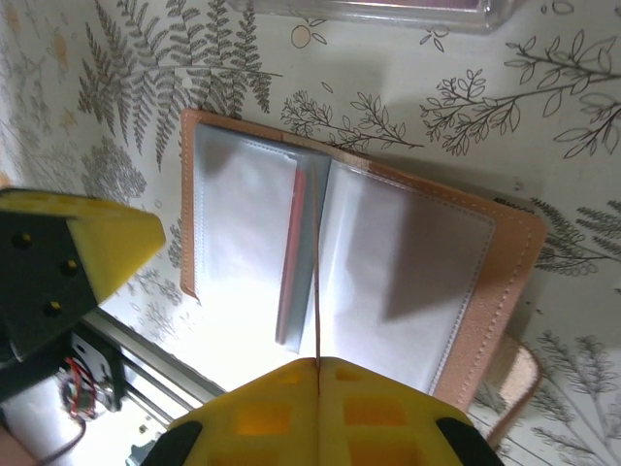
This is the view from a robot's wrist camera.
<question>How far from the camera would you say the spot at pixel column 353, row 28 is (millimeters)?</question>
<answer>around 129 mm</answer>
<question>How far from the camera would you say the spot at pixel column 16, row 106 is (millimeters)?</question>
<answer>around 288 mm</answer>
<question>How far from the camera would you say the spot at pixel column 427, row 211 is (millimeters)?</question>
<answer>around 122 mm</answer>
